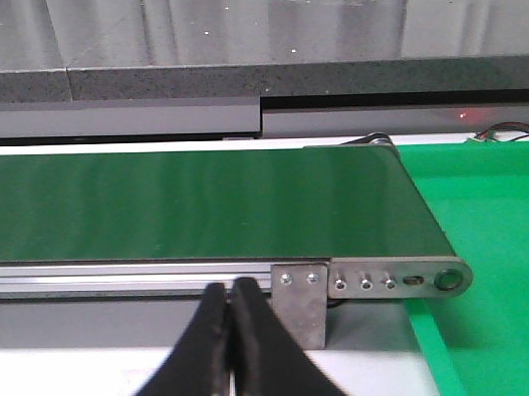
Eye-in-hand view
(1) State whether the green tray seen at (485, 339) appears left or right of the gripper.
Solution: Easy: right.
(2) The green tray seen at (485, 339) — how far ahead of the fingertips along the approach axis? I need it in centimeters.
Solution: The green tray seen at (485, 339): 17 cm.
